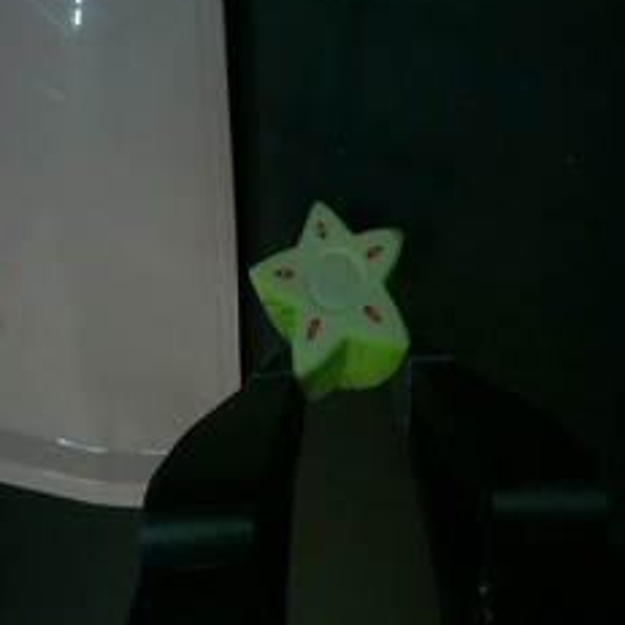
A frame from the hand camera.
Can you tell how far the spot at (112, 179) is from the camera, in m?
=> around 0.160 m
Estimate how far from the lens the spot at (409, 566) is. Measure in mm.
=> around 204 mm
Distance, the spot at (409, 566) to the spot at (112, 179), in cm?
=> around 18.3 cm
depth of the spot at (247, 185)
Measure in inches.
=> around 6.1 in
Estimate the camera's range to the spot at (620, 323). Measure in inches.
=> around 5.9 in
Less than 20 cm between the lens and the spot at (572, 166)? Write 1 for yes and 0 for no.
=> 1
